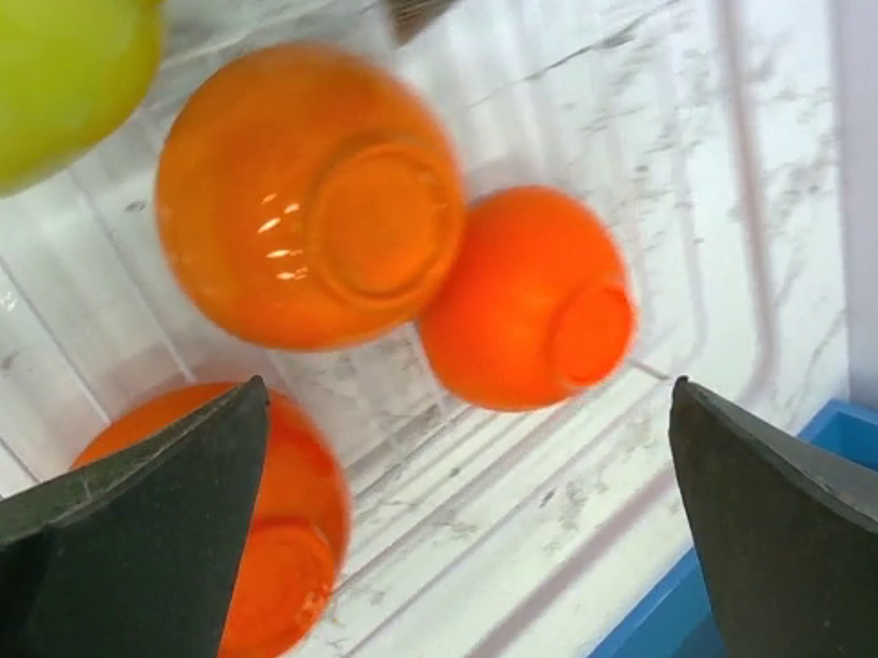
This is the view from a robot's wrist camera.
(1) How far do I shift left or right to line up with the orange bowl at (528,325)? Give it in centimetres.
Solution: 2.5 cm to the right
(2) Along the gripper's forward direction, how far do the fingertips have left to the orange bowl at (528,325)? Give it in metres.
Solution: 0.105 m
